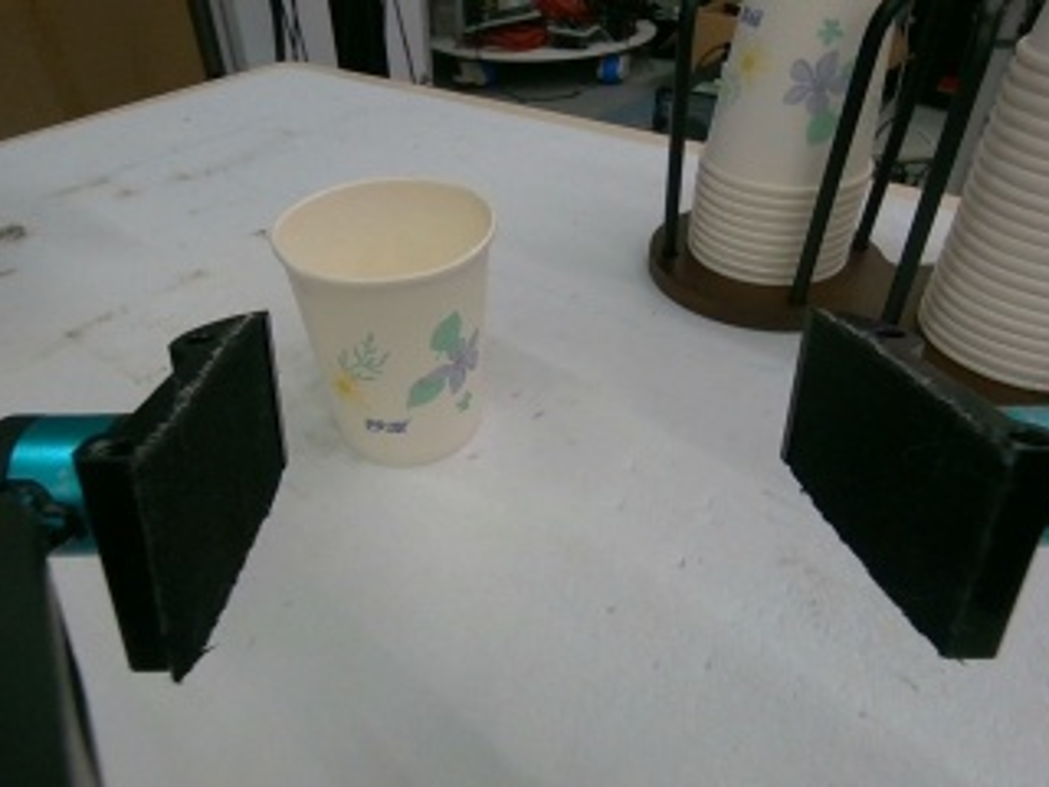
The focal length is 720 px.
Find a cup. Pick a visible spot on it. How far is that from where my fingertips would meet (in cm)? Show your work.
Where the fingertips would meet: at (534, 434), depth ≈ 11.2 cm
Cup: at (378, 241), depth ≈ 25.5 cm
Forward = object depth − fingertip depth = 25.5 − 11.2 = 14.3 cm
Right of the fingertips ≈ -4.4 cm
Down from the fingertips ≈ -6.1 cm
Straight-line distance = √(forward² + right² + down²) = √(14.3² + (-4.4)² + (-6.1)²) = 16.2 cm
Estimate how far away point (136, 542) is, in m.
0.07
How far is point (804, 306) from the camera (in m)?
0.30
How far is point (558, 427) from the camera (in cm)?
26.3
